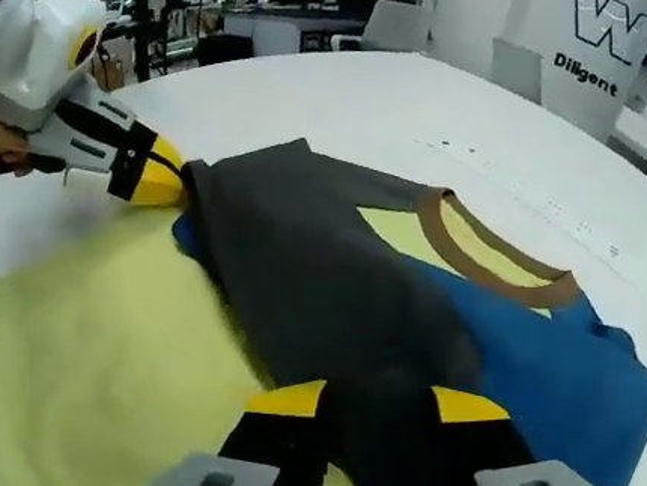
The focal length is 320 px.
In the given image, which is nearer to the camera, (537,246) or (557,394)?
(557,394)

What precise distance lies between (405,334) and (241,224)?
10.9 centimetres

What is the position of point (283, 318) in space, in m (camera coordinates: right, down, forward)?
(-0.019, 0.035, 0.147)

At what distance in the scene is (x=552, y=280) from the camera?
0.614 ft

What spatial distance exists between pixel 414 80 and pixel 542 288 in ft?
1.75

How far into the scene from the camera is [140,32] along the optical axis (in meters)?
0.54

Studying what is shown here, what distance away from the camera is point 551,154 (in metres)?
0.39

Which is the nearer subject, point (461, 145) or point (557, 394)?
point (557, 394)

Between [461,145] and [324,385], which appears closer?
[324,385]

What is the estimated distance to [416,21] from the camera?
173.9cm

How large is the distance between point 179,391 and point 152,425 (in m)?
0.02

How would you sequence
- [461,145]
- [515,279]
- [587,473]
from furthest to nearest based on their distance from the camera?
[461,145], [515,279], [587,473]

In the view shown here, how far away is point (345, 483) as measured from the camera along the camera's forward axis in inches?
3.77

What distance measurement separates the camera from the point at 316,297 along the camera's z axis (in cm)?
15.2

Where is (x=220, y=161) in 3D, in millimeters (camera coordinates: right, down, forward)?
(-78, -60, 223)

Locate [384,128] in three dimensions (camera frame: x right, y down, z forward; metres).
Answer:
(0.068, -0.134, 0.349)

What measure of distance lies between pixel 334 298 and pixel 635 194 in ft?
1.96

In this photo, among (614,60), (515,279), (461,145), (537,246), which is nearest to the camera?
(515,279)

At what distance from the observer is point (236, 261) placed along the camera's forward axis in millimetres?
167

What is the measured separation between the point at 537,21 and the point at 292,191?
255.7 centimetres

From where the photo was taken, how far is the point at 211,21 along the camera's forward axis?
362.6 cm

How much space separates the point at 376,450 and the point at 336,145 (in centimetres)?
27.0

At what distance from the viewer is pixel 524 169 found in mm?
325
